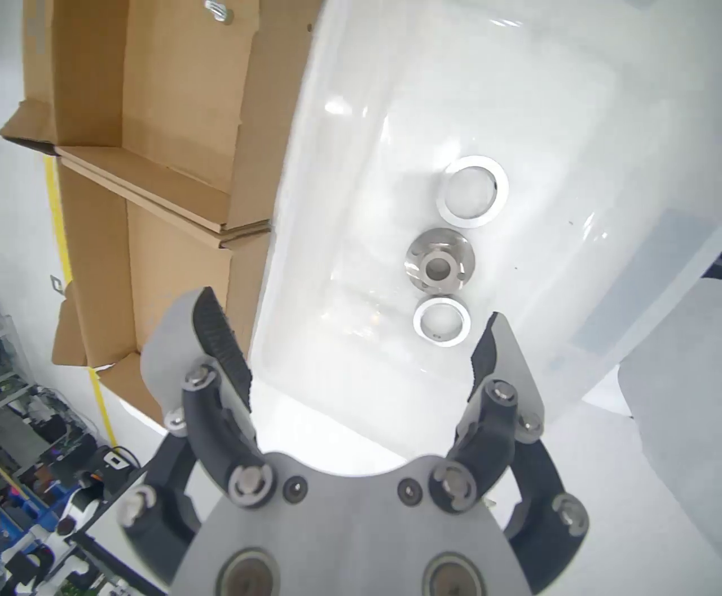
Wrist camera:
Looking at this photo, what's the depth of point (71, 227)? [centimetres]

The depth is 28 centimetres.

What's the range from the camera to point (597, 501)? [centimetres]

Looks like 42 centimetres.

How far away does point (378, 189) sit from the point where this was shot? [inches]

It's about 9 inches away.

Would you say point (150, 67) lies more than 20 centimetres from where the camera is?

Yes

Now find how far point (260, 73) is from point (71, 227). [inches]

Close to 11 inches.

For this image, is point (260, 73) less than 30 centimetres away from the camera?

Yes

